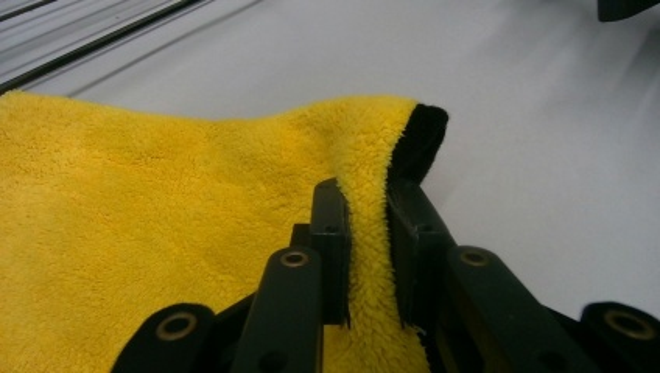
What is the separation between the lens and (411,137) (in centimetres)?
9.5

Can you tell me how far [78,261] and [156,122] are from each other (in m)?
0.066

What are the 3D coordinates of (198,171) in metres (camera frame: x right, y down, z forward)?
(-0.052, -0.006, 0.132)

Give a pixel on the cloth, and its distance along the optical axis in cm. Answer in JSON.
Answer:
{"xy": [157, 218], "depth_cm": 11.5}

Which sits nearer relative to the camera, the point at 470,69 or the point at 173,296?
the point at 173,296

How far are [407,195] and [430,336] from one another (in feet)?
0.110

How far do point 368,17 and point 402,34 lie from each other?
2.8 cm

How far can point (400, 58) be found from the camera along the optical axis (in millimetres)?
217

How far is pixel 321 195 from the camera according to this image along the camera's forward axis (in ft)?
0.298

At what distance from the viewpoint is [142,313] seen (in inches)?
3.70

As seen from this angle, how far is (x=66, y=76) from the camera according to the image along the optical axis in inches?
7.47

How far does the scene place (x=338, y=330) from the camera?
82 millimetres

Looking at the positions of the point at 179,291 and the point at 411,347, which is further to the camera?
the point at 179,291

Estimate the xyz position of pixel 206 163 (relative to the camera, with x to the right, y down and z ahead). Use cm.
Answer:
(-4.9, -0.9, 13.4)

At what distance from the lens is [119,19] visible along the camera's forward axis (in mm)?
216

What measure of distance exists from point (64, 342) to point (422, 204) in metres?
0.099

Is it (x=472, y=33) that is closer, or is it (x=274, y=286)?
(x=274, y=286)

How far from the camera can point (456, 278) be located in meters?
0.062
